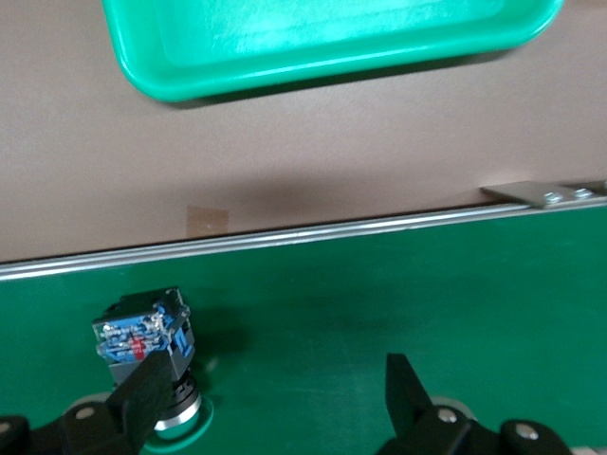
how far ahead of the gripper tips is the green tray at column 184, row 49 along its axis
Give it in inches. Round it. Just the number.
3
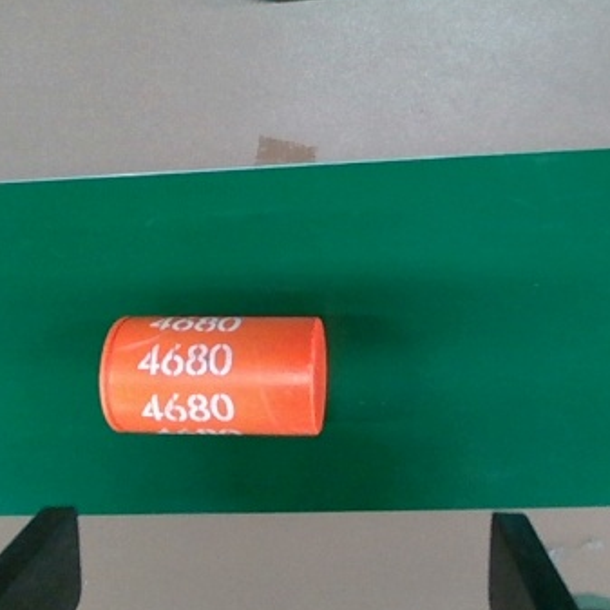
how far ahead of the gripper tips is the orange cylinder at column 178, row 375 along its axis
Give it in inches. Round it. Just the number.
3
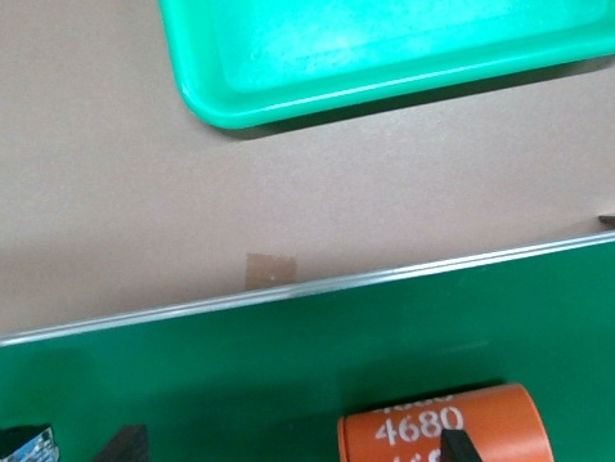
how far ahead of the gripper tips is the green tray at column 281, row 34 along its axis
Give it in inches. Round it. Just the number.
5
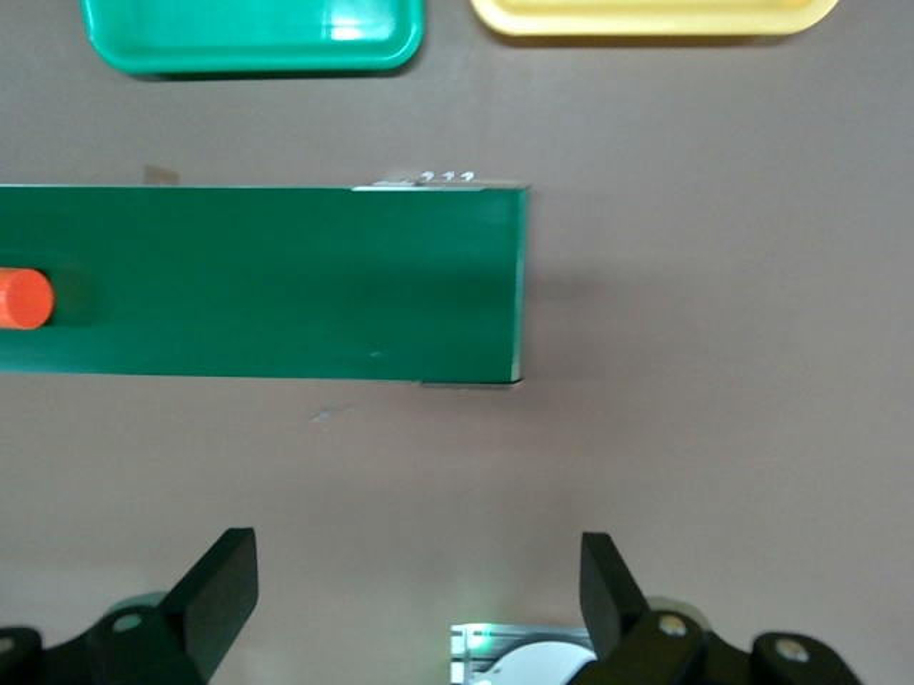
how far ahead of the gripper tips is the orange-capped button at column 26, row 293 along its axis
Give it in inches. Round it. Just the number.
10
